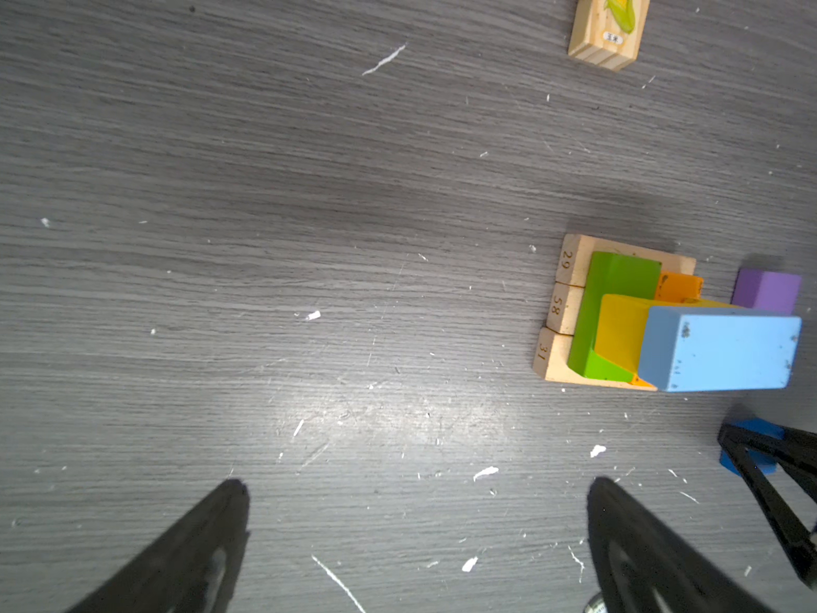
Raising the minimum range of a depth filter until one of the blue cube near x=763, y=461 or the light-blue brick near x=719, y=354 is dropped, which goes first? the light-blue brick
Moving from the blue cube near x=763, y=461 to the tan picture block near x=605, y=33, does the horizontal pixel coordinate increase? no
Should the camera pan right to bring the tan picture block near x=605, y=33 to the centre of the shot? yes
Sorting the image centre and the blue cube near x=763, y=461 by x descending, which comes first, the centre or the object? the object
